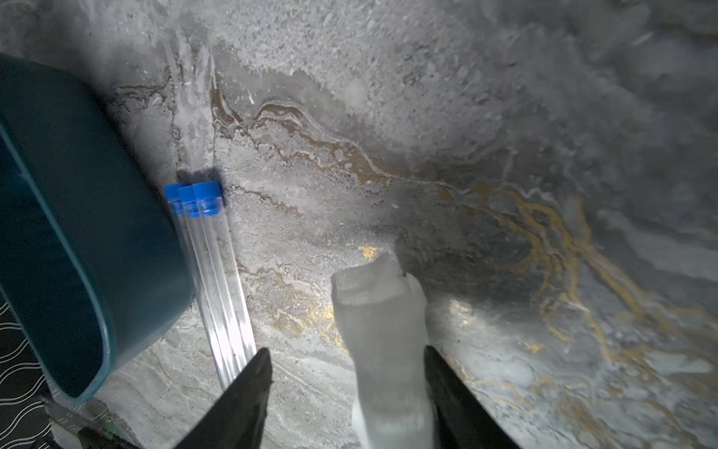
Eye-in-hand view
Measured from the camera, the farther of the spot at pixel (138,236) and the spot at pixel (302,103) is the spot at pixel (138,236).
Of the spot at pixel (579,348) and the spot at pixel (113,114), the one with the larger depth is the spot at pixel (113,114).
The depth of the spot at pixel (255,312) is 18 cm.
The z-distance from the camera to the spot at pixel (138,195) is 19 cm.
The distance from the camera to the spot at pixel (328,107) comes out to 13 cm.
